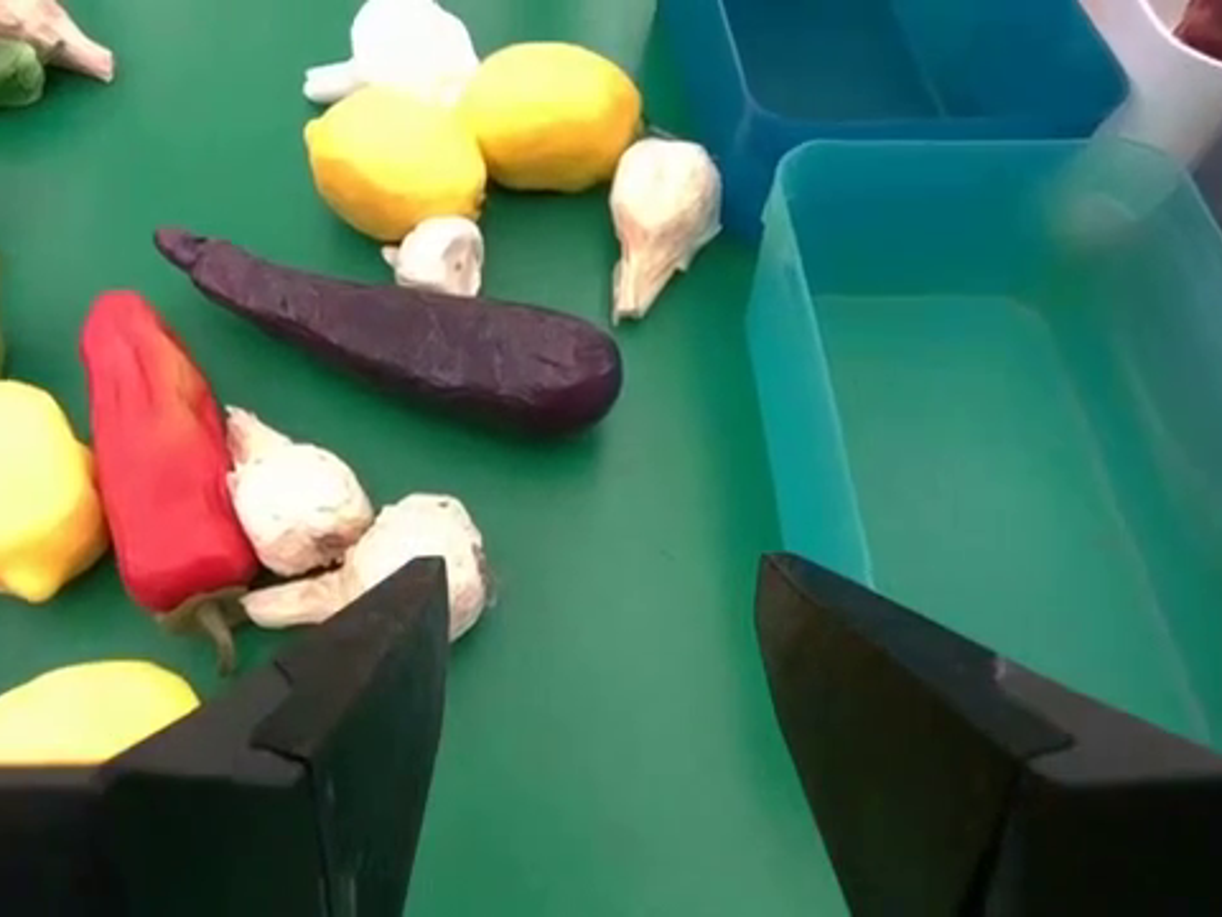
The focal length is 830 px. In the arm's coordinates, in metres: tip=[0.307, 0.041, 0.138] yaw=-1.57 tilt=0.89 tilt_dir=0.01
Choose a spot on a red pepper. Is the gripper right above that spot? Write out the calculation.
Red pepper: at (187, 559)
Going straight down, the gripper lands at: (559, 781)
Gap right in the image ≈ -0.101 m
Gap up in the image ≈ 0.051 m
Image right, in the arm's axes = (cos(yaw), sin(yaw)) = (cos(-1.57), sin(-1.57)) = (0.001, -1.000)
Image up, in the arm's axes = (-sin(yaw), cos(yaw)) = (1.000, 0.001)
Move = gap right × image right + gap up × image up = -0.101 × (0.001, -1.000) + 0.051 × (1.000, 0.001) = (0.051, 0.101) m
Target = tip + move = (0.307, 0.041) + (0.051, 0.101) = (0.358, 0.142) m
Distance to move = √(0.051² + 0.101²) = 0.113 m
Lined up (within 0.02 m)? 0.113 ≥ 0.02, so no
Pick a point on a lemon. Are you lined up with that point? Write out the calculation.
Lemon: at (395, 156)
Going straight down, the gripper lands at: (559, 781)
Gap right in the image ≈ -0.053 m
Gap up in the image ≈ 0.194 m
Image right, in the arm's axes = (cos(yaw), sin(yaw)) = (cos(-1.57), sin(-1.57)) = (0.001, -1.000)
Image up, in the arm's axes = (-sin(yaw), cos(yaw)) = (1.000, 0.001)
Move = gap right × image right + gap up × image up = -0.053 × (0.001, -1.000) + 0.194 × (1.000, 0.001) = (0.194, 0.053) m
Target = tip + move = (0.307, 0.041) + (0.194, 0.053) = (0.501, 0.094) m
Distance to move = √(0.194² + 0.053²) = 0.201 m
Lined up (within 0.02 m)? 0.201 ≥ 0.02, so no
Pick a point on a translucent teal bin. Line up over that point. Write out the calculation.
Translucent teal bin: at (1052, 436)
Going straight down, the gripper lands at: (559, 781)
Gap right in the image ≈ 0.169 m
Gap up in the image ≈ 0.109 m
Image right, in the arm's axes = (cos(yaw), sin(yaw)) = (cos(-1.57), sin(-1.57)) = (0.001, -1.000)
Image up, in the arm's axes = (-sin(yaw), cos(yaw)) = (1.000, 0.001)
Move = gap right × image right + gap up × image up = 0.169 × (0.001, -1.000) + 0.109 × (1.000, 0.001) = (0.109, -0.169) m
Target = tip + move = (0.307, 0.041) + (0.109, -0.169) = (0.416, -0.128) m
Distance to move = √(0.109² + (-0.169)²) = 0.201 m
Lined up already (within 0.02 m)? 0.201 ≥ 0.02, so no
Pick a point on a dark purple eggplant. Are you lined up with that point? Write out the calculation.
Dark purple eggplant: at (512, 365)
Going straight down, the gripper lands at: (559, 781)
Gap right in the image ≈ -0.012 m
Gap up in the image ≈ 0.114 m
Image right, in the arm's axes = (cos(yaw), sin(yaw)) = (cos(-1.57), sin(-1.57)) = (0.001, -1.000)
Image up, in the arm's axes = (-sin(yaw), cos(yaw)) = (1.000, 0.001)
Move = gap right × image right + gap up × image up = -0.012 × (0.001, -1.000) + 0.114 × (1.000, 0.001) = (0.114, 0.012) m
Target = tip + move = (0.307, 0.041) + (0.114, 0.012) = (0.421, 0.053) m
Distance to move = √(0.114² + 0.012²) = 0.115 m
Lined up (within 0.02 m)? 0.115 ≥ 0.02, so no
